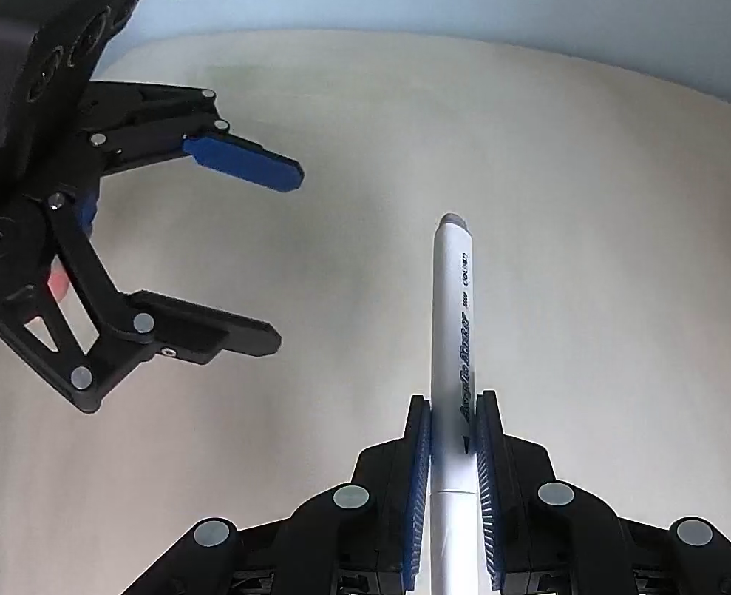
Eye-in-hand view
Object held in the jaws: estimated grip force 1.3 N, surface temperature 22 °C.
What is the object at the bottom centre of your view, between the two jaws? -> It is a white acrylic marker with a grey tip.
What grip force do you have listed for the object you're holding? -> 1.3 N
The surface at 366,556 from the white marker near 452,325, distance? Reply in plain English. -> They're about 79 millimetres apart.
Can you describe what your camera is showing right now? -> My black gripper is holding a white marker upright in the view over a pale, plain surface, while another black gripper with a blue pad on a finger reaches in from the left.
